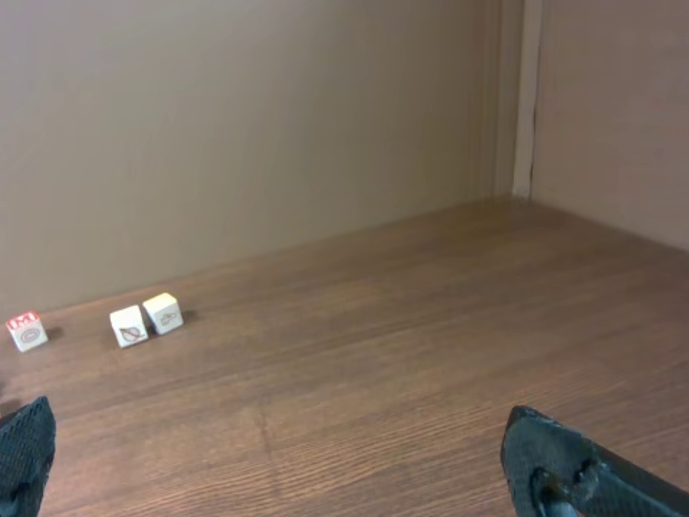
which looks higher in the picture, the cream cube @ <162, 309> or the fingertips the cream cube @ <162, 309>
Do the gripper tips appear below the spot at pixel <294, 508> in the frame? no
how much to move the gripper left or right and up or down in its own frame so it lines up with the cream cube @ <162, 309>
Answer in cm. left by 12.6cm / down by 18.7cm
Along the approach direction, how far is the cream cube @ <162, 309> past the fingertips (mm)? ~358mm
